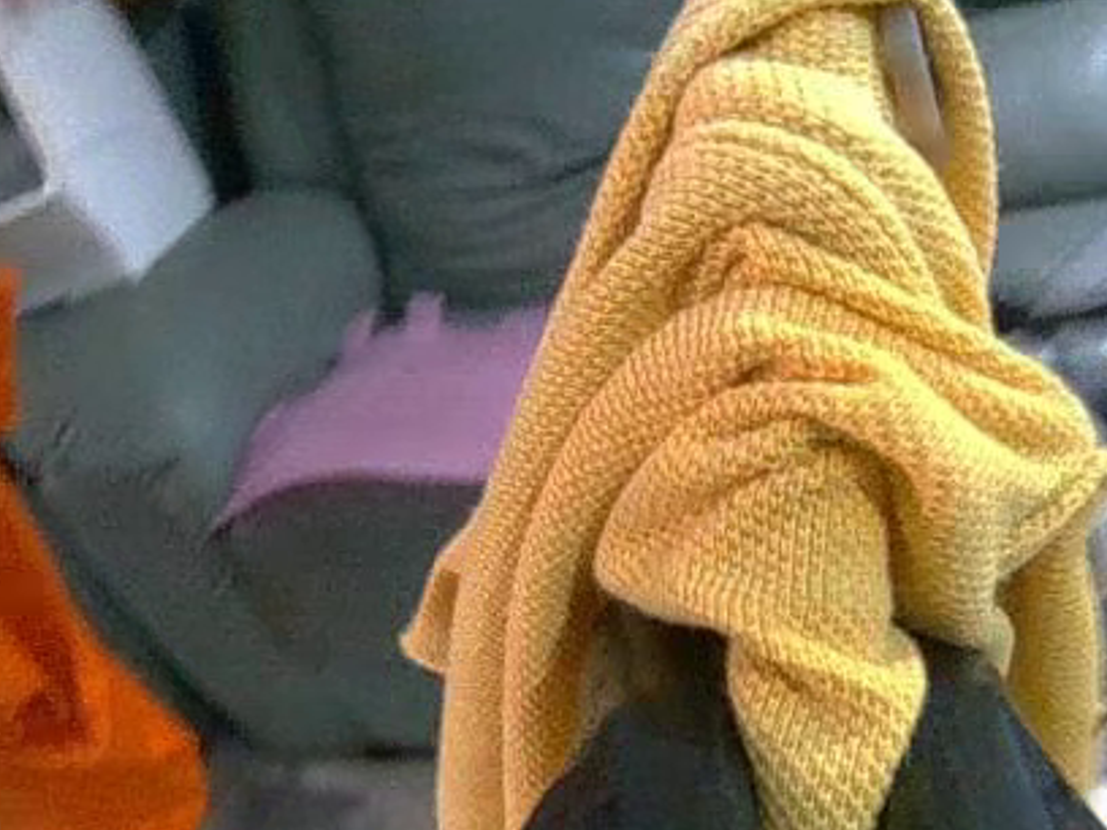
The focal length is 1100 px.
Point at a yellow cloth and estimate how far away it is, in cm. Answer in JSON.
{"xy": [782, 443], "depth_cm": 7.6}
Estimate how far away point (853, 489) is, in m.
0.076
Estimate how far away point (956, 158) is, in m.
0.096
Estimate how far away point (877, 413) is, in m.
0.075
